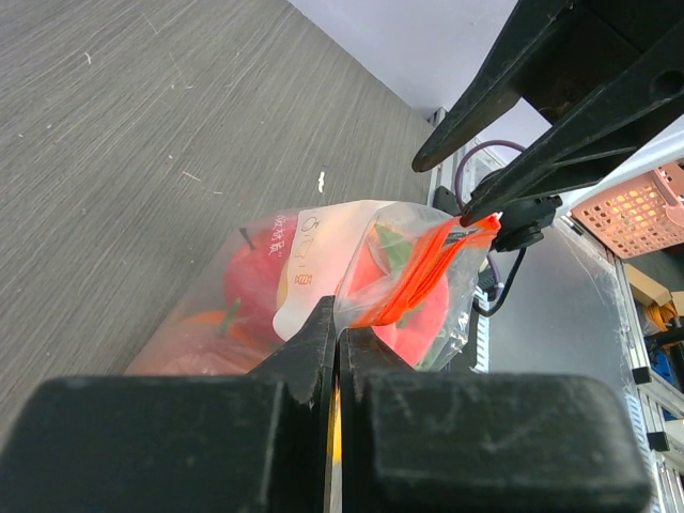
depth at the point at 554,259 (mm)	751
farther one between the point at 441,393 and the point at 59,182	point at 59,182
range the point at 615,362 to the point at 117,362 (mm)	769
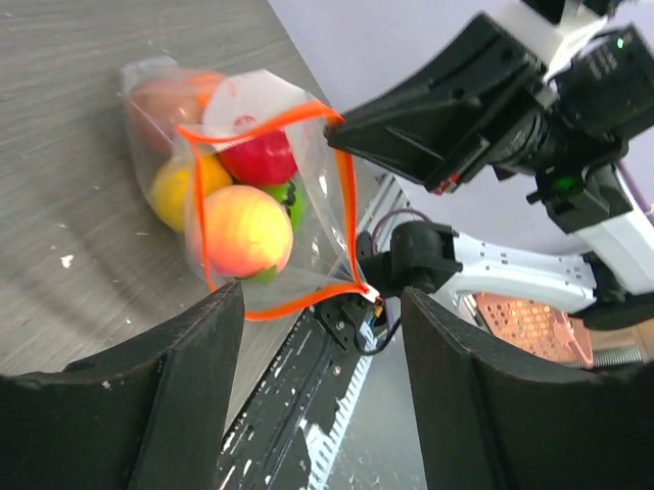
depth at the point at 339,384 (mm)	476
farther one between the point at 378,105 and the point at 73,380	point at 378,105
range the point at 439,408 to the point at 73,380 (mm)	81
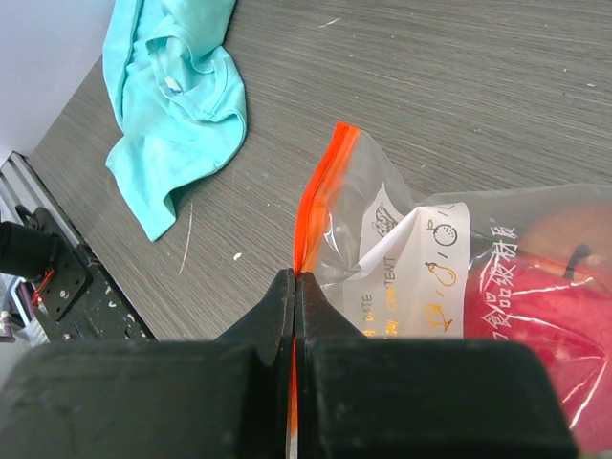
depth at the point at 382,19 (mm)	371
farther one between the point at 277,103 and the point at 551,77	point at 277,103
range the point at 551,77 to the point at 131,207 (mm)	430
